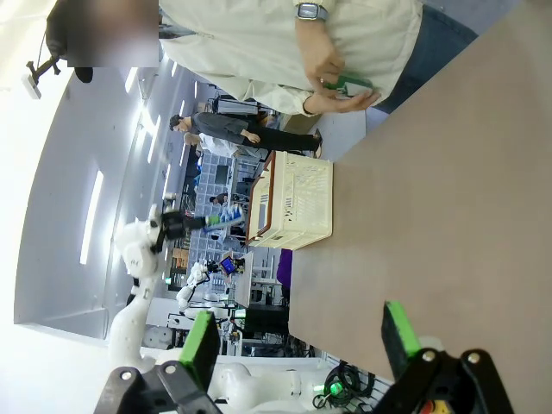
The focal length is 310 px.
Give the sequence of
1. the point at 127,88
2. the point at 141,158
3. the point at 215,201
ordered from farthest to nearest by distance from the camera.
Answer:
the point at 215,201, the point at 141,158, the point at 127,88

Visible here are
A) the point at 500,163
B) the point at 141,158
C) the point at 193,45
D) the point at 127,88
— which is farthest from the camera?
the point at 141,158

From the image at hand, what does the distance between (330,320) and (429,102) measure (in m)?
0.643

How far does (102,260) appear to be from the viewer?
3400mm

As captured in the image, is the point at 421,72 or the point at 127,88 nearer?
the point at 421,72

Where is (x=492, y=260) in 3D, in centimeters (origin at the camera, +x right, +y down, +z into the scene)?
(31.6, 7.0, 37.6)

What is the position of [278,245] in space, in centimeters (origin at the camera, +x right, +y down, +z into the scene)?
(1.0, 12.5, 116.3)

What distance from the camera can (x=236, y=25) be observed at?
62.4 cm

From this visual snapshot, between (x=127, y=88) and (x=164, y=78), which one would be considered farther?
(x=164, y=78)

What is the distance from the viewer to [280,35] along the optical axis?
636mm

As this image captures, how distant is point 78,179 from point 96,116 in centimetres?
66.5

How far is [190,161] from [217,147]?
3190mm

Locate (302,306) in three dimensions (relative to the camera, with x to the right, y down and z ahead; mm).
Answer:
(98, 346, 1105)

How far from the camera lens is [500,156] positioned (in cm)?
37.8

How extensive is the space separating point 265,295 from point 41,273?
9.735ft

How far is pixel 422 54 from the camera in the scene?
2.179ft

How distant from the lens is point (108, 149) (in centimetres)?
317.4

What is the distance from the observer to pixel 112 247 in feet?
12.600

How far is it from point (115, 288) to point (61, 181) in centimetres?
239.4

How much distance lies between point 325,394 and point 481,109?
930 mm

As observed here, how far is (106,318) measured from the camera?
3633 millimetres

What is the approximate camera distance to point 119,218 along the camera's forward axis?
3948 millimetres

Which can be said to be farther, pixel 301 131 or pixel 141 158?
pixel 141 158
